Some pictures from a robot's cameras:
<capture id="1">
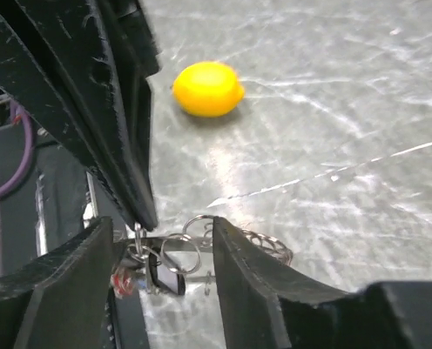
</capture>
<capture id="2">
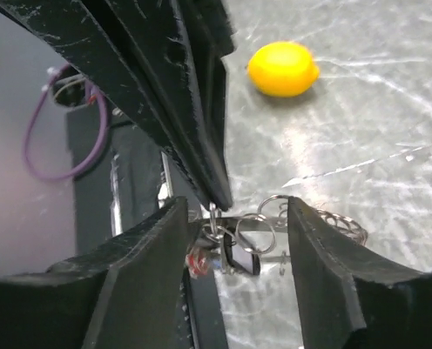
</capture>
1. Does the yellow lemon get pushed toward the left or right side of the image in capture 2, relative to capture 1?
right
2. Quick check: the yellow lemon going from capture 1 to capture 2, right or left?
right
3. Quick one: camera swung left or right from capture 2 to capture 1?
right
